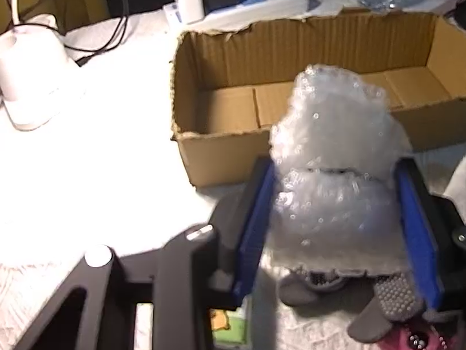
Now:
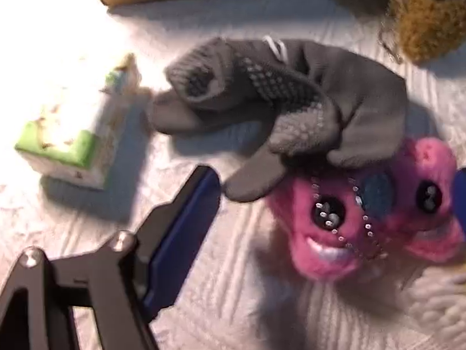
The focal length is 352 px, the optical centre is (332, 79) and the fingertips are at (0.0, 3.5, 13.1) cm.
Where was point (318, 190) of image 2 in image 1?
[409, 329]
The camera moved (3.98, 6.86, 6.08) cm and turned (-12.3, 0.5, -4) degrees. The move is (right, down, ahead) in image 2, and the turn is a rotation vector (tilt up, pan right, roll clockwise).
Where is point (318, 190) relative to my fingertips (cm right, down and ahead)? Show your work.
Match in image 1: (409, 329)
Lens distortion: too large to triangulate
Estimated depth ≈ 11.3 cm
Right of the camera = (x - centre x) · depth / focal length = (318 - 332) · 11.3 / 352 = -0.4 cm
Down from the camera = (y - centre y) · depth / focal length = (190 - 79) · 11.3 / 352 = 3.6 cm
Offset = (right, down, depth) - fingertips = (-0.4, 3.6, 11.3) - (0.0, 3.5, 13.1) = (-0.4, 0.1, -1.8) cm
Between the fingers? yes
